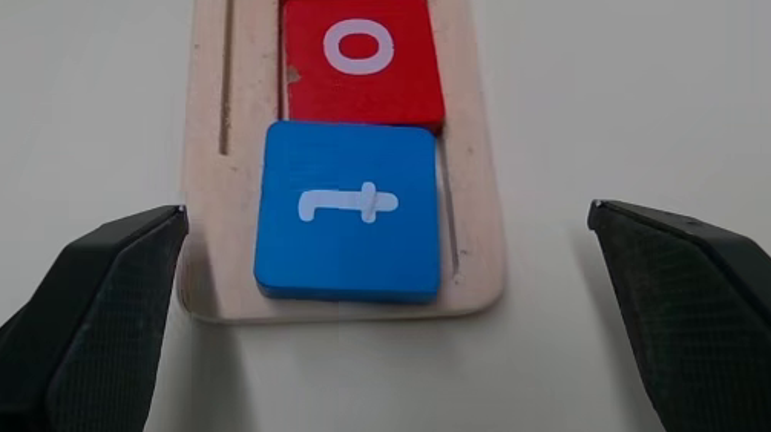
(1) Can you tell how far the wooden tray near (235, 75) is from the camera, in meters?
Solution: 0.140 m
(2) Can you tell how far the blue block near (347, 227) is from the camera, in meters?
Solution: 0.108 m
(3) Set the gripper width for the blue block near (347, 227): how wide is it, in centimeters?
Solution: 3.2 cm
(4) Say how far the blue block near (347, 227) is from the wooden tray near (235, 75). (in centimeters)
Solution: 5.2 cm
